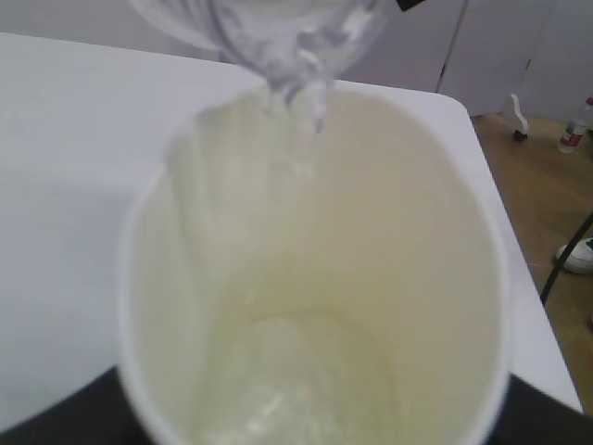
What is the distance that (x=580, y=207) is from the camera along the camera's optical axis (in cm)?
138.5

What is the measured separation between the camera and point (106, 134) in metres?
0.350

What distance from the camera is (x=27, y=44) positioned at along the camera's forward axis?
45.4cm

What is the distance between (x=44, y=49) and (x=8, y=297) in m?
0.312

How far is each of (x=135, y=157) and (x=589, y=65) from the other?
170.5 cm

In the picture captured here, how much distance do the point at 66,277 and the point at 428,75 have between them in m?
1.451

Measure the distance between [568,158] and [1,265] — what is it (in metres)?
1.738

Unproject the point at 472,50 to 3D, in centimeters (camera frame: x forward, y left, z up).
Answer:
(146.3, -55.8, 49.9)

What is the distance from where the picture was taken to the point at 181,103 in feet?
1.303

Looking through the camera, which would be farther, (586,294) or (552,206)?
(552,206)

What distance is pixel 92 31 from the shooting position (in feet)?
2.742

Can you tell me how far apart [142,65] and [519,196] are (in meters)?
1.270

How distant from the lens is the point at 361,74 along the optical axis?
4.882 feet

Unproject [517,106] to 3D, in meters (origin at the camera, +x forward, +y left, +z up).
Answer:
(1.595, -0.766, 0.351)

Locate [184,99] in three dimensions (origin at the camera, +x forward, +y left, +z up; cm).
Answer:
(40.3, 9.9, 9.5)

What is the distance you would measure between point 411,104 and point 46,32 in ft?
1.941

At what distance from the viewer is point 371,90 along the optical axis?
0.452 metres

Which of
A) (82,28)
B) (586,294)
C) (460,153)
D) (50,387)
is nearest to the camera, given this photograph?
(50,387)

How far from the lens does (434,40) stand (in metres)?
1.424

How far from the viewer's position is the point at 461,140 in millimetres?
395

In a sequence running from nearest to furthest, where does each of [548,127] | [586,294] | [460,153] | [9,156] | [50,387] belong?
[50,387] → [9,156] → [460,153] → [586,294] → [548,127]

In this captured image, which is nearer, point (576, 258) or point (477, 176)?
point (477, 176)
